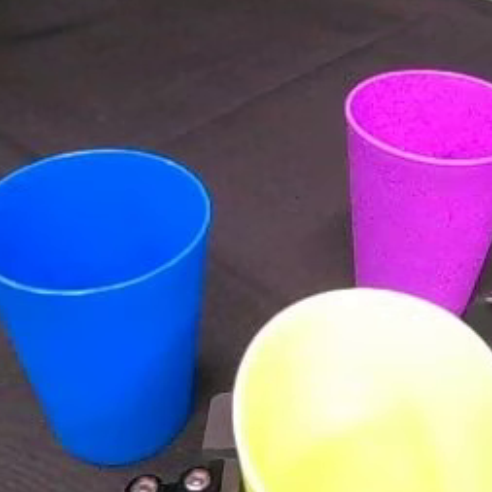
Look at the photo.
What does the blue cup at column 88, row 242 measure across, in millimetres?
The real-world width of the blue cup at column 88, row 242 is close to 55 millimetres.
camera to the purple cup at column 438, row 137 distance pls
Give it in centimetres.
The z-distance from the camera to the purple cup at column 438, row 137 is 30 centimetres.
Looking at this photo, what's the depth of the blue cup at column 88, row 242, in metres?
The estimated depth of the blue cup at column 88, row 242 from the camera is 0.24 metres.
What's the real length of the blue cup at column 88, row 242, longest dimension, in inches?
The maximum extent of the blue cup at column 88, row 242 is roughly 4 inches.
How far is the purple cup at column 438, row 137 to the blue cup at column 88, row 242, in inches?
The distance separating the purple cup at column 438, row 137 and the blue cup at column 88, row 242 is roughly 5 inches.
